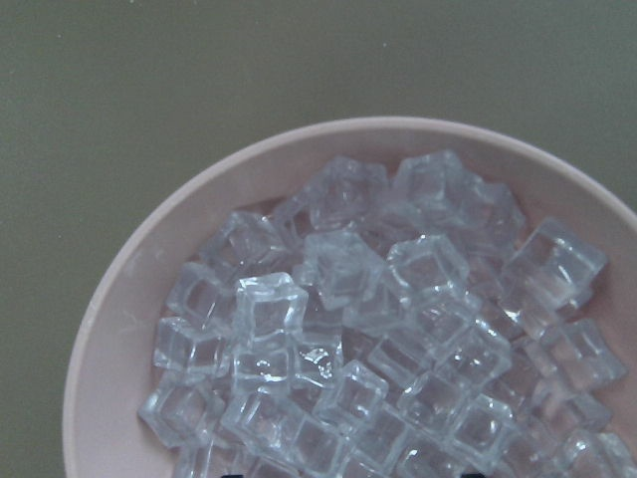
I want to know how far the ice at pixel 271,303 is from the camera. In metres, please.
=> roughly 0.184 m
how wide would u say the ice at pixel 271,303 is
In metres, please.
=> roughly 0.026 m
